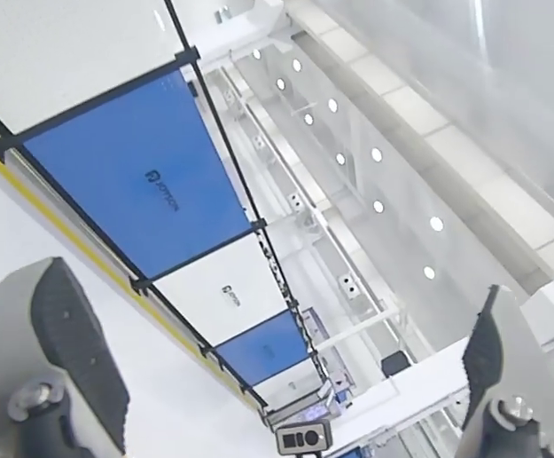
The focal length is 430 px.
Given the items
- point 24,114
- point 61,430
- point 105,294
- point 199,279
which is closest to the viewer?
point 61,430

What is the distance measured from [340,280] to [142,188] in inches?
196.14

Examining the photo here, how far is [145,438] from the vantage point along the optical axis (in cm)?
218.2

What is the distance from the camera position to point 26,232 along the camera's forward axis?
206.5 cm

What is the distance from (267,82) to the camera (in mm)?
8069

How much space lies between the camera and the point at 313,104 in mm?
7694

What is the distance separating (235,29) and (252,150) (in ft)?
6.05

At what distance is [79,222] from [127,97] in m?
0.90

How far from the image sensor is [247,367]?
4501 millimetres

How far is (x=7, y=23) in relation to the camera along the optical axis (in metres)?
1.87

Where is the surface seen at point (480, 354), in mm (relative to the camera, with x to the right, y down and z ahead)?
(51, 31, 102)

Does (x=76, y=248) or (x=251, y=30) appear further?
(x=251, y=30)

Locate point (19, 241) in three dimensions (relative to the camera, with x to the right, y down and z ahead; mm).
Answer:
(-1215, 59, 1983)

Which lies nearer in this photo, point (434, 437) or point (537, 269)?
point (537, 269)

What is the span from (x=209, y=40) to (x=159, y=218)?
15.613ft

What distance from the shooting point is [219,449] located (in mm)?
3160

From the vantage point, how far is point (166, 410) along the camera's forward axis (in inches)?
102.31

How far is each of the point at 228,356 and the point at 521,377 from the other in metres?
4.35

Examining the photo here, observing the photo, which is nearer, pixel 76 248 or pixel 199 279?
pixel 76 248

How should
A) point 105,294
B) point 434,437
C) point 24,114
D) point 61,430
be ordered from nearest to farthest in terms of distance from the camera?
1. point 61,430
2. point 24,114
3. point 105,294
4. point 434,437

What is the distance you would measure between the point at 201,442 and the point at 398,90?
5.23 meters

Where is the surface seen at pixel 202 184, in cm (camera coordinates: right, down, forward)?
(-48.4, -29.1, 282.2)

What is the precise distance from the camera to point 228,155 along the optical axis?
2759 millimetres
